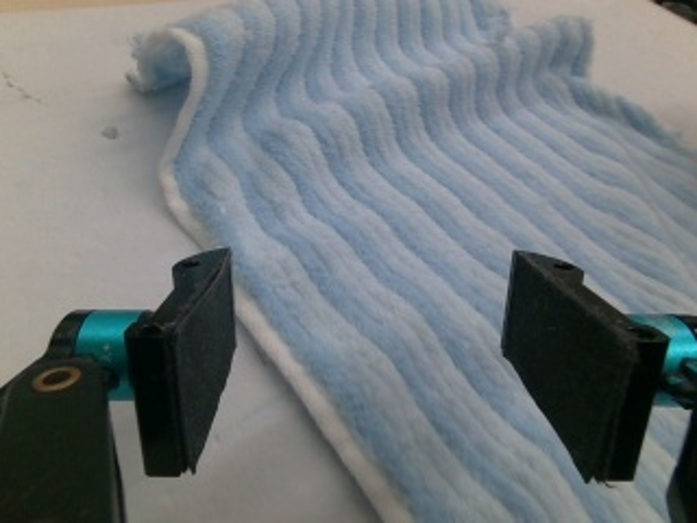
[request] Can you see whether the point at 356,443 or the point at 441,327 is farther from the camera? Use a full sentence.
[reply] Seen from the camera, of the point at 356,443 and the point at 441,327 the further one is the point at 441,327.
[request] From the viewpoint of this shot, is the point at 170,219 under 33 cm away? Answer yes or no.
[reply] Yes.
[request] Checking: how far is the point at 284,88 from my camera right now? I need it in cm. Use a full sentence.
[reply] The distance from the camera to the point at 284,88 is 18.3 cm.
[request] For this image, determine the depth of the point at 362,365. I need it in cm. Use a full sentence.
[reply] Seen from the camera, the point at 362,365 lies at a depth of 13.3 cm.
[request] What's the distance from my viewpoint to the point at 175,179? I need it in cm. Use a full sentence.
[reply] The camera sees the point at 175,179 at a depth of 15.9 cm.
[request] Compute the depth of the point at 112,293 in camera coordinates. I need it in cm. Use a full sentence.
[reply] The distance between the lens and the point at 112,293 is 12.6 cm.
